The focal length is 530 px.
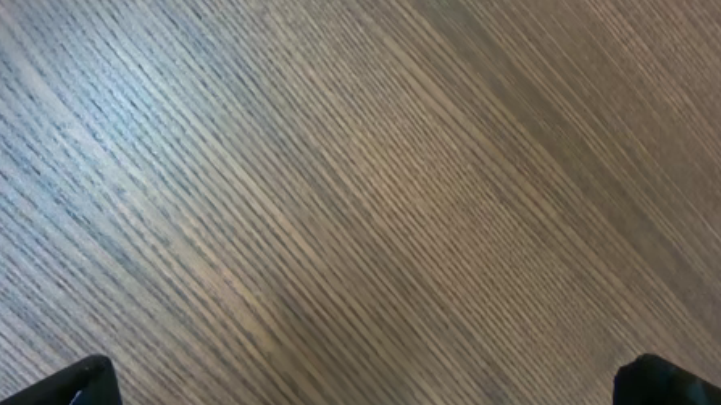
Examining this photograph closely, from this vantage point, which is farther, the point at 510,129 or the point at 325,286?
the point at 510,129

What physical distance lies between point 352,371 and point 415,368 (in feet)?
0.070

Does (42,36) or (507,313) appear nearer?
(42,36)

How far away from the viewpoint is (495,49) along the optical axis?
0.196m

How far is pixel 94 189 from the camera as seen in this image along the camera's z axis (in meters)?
0.152

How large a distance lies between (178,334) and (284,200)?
50 millimetres

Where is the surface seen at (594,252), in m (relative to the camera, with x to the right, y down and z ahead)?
(0.089, 0.019, 0.197)

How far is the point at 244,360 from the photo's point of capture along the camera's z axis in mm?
157

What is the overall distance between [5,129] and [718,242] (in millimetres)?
262

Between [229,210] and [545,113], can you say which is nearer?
[229,210]

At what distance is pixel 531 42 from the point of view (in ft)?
0.661

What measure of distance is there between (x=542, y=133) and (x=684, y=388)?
0.133 meters

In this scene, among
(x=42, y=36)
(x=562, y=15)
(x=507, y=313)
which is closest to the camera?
(x=42, y=36)

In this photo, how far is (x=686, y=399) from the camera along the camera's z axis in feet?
0.252

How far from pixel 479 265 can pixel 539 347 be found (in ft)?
0.122

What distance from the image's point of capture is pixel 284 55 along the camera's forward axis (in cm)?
17.3

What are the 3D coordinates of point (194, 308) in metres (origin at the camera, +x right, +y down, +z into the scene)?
(-0.049, 0.031, 0.155)

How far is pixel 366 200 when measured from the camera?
6.87 inches

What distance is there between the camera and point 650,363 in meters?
0.088

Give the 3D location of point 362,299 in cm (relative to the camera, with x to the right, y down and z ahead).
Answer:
(0.1, 3.1, 17.0)

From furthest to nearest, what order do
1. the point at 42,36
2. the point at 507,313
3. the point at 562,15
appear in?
the point at 562,15 → the point at 507,313 → the point at 42,36

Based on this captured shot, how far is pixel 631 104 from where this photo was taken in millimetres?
211

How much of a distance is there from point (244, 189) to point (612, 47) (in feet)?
0.525
